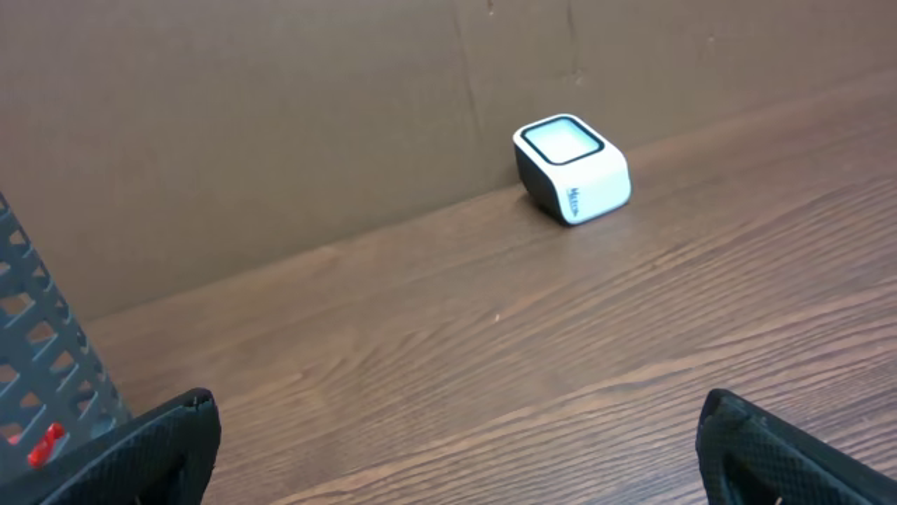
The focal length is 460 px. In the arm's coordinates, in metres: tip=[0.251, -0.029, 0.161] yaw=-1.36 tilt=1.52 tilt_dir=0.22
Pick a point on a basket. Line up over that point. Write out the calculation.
Basket: at (30, 357)
Going straight down, the gripper lands: below the image
Error right in the image ≈ -0.232 m
Error up in the image ≈ 0.114 m
Image right, in the arm's axes = (cos(yaw), sin(yaw)) = (cos(-1.36), sin(-1.36)) = (0.209, -0.978)
Image up, in the arm's axes = (-sin(yaw), cos(yaw)) = (0.978, 0.209)
Move = error right × image right + error up × image up = -0.232 × (0.209, -0.978) + 0.114 × (0.978, 0.209) = (0.063, 0.251) m
New position = tip + move = (0.251, -0.029) + (0.063, 0.251) = (0.314, 0.222) m
Length of the move = √(0.063² + 0.251²) = 0.259 m
Lined up before moving (within 0.02 m)? 0.259 ≥ 0.02, so no
